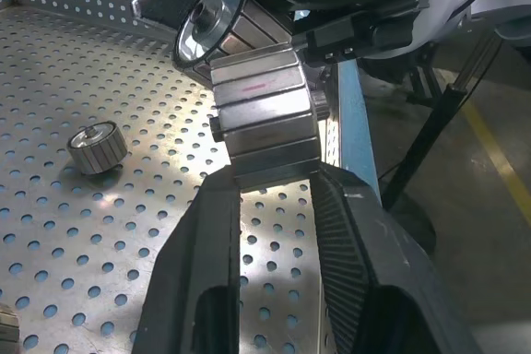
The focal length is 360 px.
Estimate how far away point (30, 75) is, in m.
0.319
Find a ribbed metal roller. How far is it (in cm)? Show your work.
Pixel: (265, 115)
Edge pixels: (248, 51), (277, 183)
Apparent size = sqrt((277 - 248)**2 + (183 - 51)**2) = 135 px
Real size ~ 3.7 cm
Depth = focal length * real size / apparent size = 360 * 3.7 / 135 = 9.9 cm
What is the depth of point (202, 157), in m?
0.270
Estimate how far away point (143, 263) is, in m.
0.198
